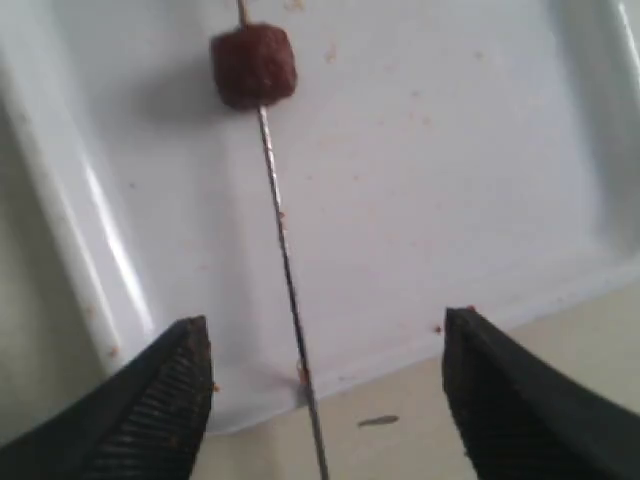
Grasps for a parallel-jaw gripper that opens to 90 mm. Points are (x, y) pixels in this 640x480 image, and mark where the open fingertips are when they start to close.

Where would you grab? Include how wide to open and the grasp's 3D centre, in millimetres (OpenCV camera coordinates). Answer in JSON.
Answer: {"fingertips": [[173, 76], [325, 68]], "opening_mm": 46, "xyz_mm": [-20, -44, 151]}

